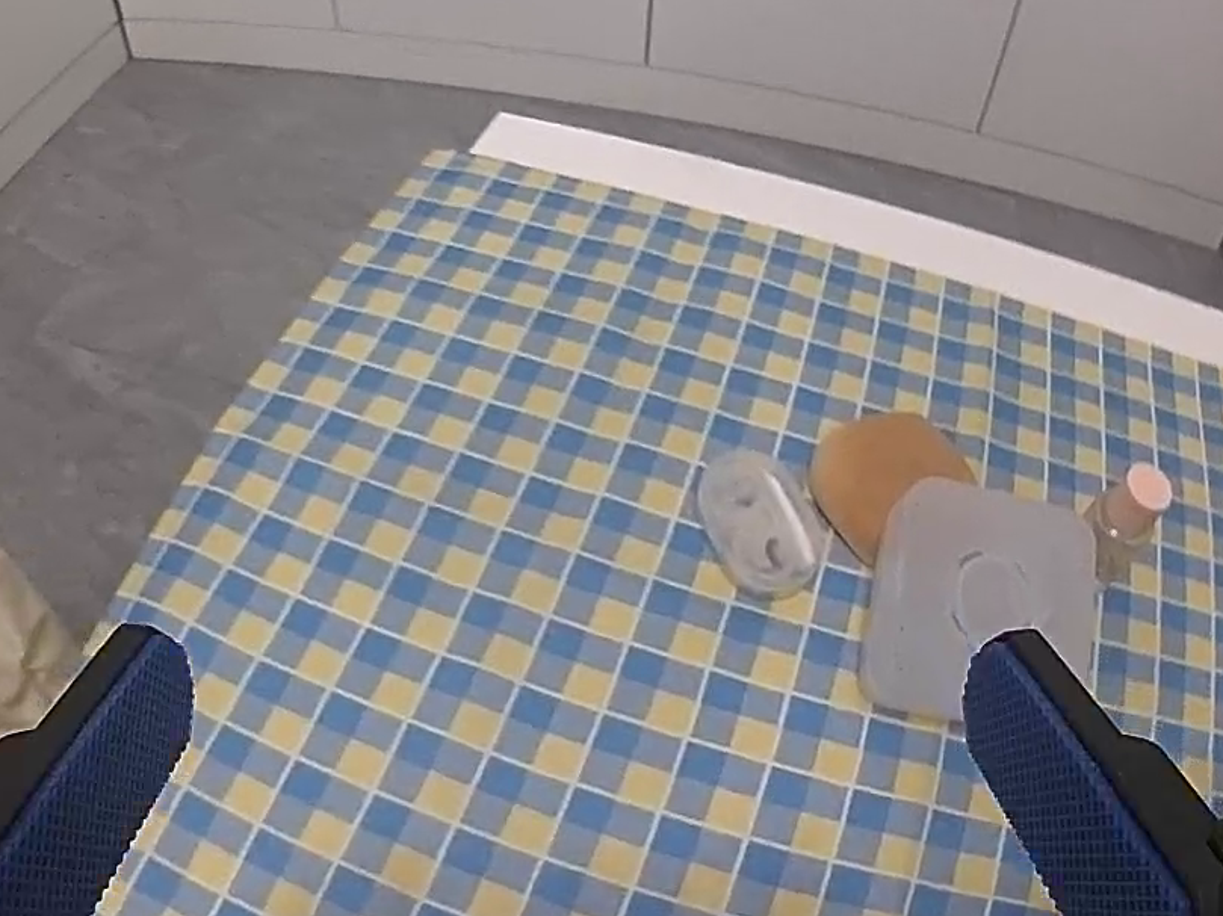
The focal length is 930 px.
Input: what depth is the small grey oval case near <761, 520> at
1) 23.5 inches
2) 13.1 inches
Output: 2)
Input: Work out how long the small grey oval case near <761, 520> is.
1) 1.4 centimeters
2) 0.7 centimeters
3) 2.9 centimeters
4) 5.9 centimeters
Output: 4)
